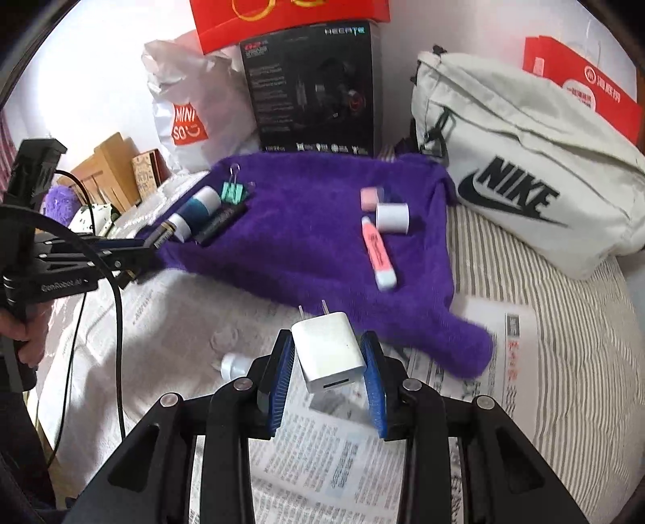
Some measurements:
Operator: Am I right that the white charger plug at 330,355 is wider than 1 cm? Return a boolean.
Robot: True
Operator: When you look at this picture and think about how far things are from the camera, which would you say is nearer, the Nike bag at 520,148 or the black box at 314,79?
Robot: The Nike bag
Operator: What distance is the pink pen at 383,271 from the camera at? A rough figure will do.
Robot: ~20 cm
Operator: Estimate the distance between the camera and the white charger plug at 330,355. A rough figure will do.
Robot: ~10 cm
